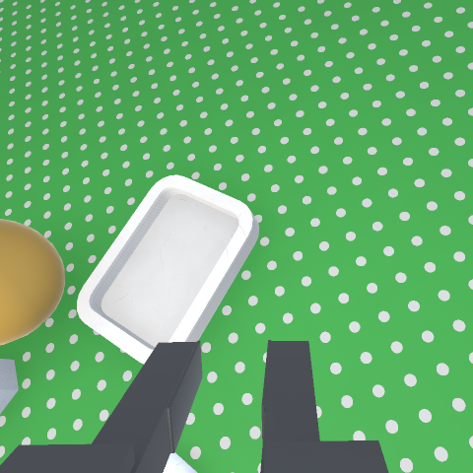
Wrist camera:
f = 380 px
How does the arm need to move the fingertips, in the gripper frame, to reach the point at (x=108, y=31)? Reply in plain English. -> 5.4 inches to the left, 6.5 inches up and 9.8 inches forward from the fingertips.
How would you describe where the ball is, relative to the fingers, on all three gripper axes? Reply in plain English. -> 4.6 inches to the left, 0.1 inches up and 2.6 inches forward in the gripper frame.
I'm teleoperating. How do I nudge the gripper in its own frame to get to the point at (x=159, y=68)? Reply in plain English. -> Roughly 3.2 inches to the left, 5.0 inches up and 8.1 inches forward.
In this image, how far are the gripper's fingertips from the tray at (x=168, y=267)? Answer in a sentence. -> The fingertips are 4.5 inches from the tray.
